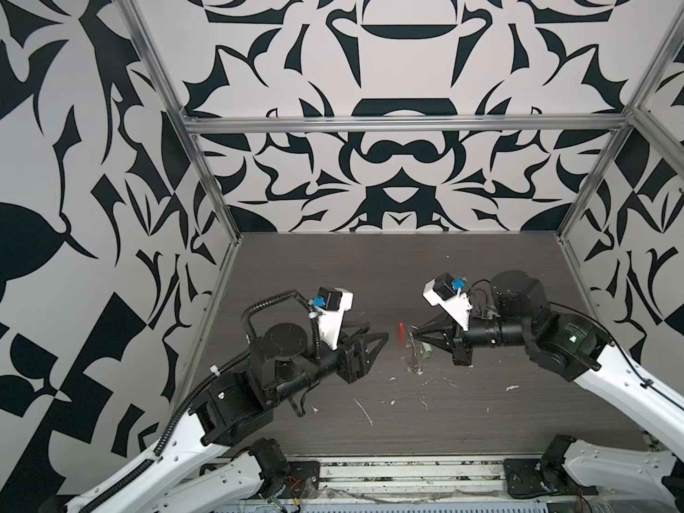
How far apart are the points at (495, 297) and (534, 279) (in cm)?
6.0
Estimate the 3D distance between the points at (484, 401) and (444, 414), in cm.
10.7
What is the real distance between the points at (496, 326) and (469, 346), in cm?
5.7
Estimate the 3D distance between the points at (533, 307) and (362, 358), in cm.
26.3
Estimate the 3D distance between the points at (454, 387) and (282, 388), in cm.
53.3
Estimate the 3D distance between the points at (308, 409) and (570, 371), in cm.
61.9
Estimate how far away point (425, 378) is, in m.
0.903
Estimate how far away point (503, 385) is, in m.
0.885
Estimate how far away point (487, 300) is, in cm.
54.9
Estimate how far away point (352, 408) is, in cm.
85.6
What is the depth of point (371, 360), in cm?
57.0
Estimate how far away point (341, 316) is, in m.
0.537
